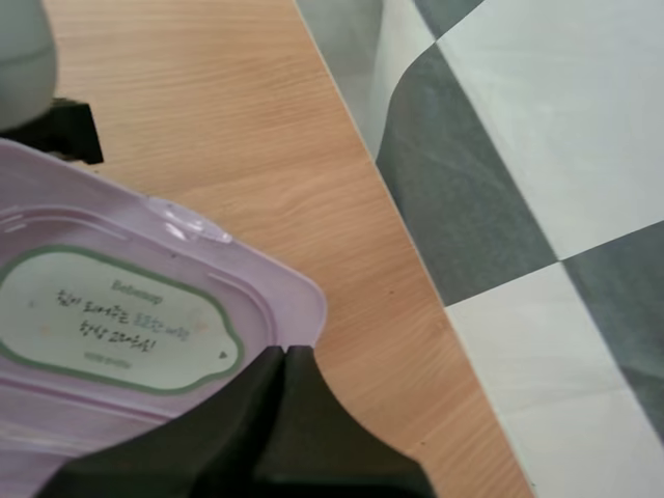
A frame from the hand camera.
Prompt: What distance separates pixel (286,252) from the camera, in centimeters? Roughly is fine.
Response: 25 cm

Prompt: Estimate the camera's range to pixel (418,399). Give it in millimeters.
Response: 248 mm

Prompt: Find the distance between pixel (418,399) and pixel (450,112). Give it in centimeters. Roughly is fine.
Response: 18 cm

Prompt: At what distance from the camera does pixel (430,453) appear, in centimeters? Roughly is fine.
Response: 24 cm

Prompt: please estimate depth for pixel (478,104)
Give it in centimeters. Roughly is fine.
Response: 25 cm

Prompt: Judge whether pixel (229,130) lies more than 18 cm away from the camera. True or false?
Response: true

